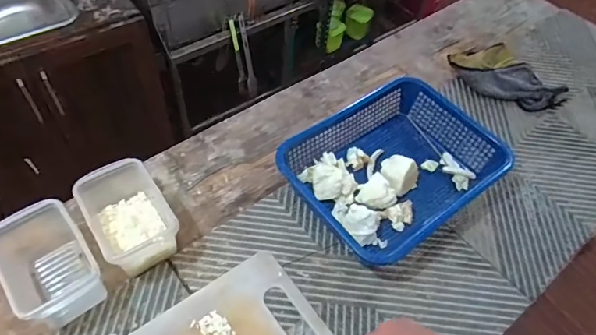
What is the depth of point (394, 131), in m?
0.70
